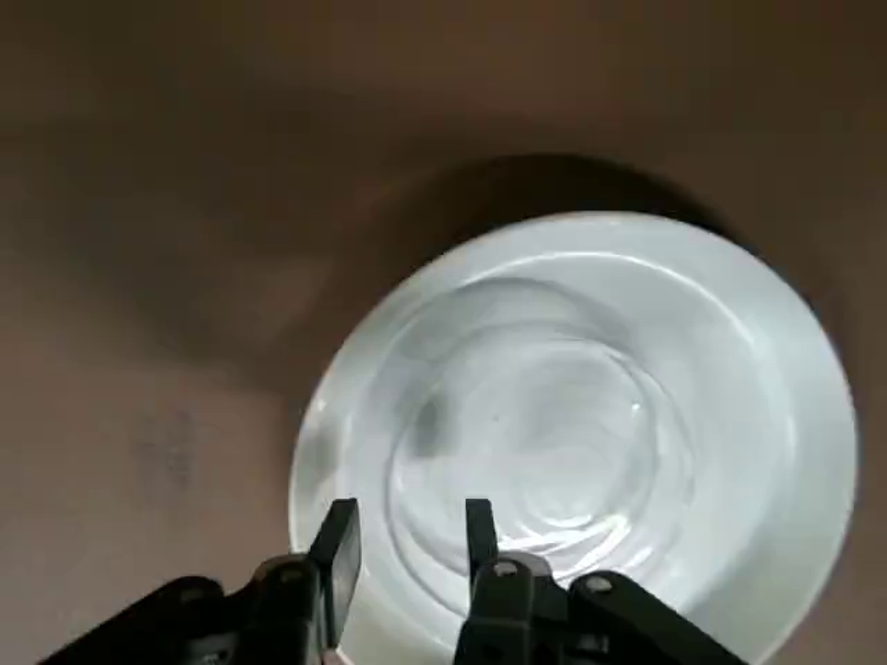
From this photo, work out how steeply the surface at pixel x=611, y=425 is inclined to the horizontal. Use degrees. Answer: 1 deg.
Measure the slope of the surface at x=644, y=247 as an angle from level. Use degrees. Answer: 41 deg.
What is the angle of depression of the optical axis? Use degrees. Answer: 78 deg.
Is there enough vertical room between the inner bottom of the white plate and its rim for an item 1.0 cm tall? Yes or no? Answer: Yes.
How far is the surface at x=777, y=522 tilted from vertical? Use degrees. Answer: 51 deg.
